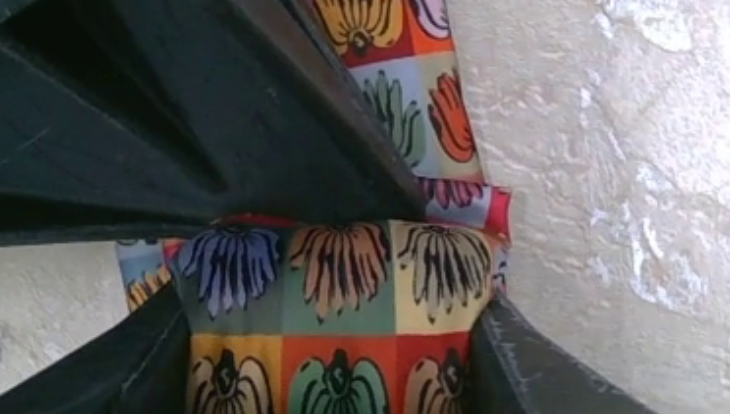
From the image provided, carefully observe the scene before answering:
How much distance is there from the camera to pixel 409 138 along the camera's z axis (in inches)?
6.19

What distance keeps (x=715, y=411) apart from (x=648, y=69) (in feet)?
0.210

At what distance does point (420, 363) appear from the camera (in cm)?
11.7

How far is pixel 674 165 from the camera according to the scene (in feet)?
0.516

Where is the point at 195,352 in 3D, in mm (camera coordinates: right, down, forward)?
(-20, 17, 100)

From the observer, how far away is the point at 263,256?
0.418 ft

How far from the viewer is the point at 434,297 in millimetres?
121

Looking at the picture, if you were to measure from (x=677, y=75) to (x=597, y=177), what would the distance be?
25mm

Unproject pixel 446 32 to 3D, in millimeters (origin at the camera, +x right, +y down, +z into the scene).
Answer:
(16, -33, 159)

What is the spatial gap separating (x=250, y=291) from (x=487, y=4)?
75 millimetres

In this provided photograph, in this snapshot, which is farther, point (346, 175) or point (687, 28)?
point (687, 28)

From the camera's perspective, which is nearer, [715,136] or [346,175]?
[346,175]

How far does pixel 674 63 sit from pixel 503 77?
3.2cm

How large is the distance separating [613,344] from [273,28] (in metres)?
0.087

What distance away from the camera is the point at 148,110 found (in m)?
0.120

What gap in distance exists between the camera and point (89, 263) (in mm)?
167

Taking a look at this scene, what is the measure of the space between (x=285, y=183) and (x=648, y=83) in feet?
0.239

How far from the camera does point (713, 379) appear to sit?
15.6 centimetres

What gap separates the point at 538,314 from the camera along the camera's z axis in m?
0.159

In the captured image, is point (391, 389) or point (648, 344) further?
point (648, 344)

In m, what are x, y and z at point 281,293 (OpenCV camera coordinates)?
(-0.012, 0.012, 0.122)
